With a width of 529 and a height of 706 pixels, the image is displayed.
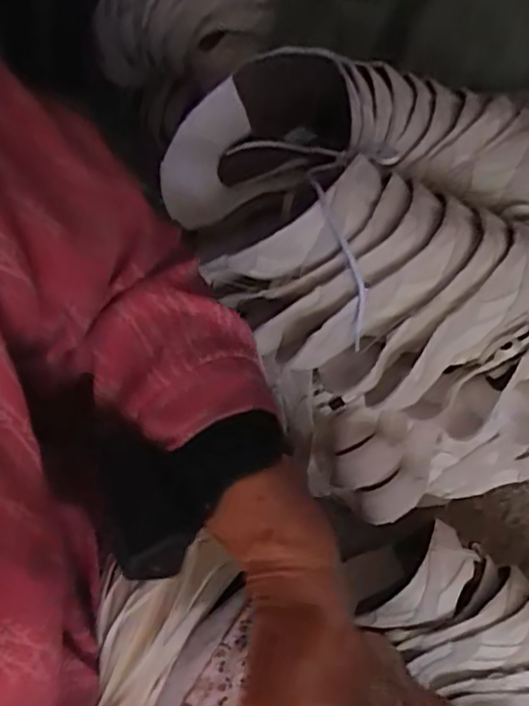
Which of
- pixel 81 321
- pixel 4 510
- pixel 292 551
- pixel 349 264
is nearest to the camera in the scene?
pixel 4 510

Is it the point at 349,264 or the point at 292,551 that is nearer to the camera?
the point at 292,551

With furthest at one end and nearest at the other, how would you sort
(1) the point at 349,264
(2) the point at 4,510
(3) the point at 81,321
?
(1) the point at 349,264
(3) the point at 81,321
(2) the point at 4,510

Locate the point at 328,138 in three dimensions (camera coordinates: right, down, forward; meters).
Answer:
(0.058, -0.185, 0.671)

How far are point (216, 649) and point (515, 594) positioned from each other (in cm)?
43.2

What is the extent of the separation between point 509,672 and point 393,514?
0.682 ft

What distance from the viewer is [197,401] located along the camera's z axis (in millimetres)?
297

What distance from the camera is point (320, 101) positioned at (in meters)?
0.661

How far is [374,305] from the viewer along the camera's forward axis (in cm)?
56.7

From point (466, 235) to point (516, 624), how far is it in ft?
1.259

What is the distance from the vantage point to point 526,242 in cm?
57.8

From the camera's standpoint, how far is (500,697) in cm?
63.6

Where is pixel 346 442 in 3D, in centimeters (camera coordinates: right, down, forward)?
(7.8, 9.0, 62.3)

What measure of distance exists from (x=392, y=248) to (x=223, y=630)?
0.327 metres

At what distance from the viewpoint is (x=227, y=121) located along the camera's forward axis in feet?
2.266

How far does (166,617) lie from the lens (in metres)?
0.372

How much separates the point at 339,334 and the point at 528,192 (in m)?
0.216

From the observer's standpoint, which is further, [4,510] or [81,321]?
[81,321]

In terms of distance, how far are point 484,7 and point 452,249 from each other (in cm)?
47.3

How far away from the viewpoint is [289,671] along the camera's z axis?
227mm

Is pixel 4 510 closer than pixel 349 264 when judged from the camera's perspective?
Yes

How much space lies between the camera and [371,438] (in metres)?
0.616

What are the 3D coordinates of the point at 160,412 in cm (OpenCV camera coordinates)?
(-4.8, 3.1, 30.8)
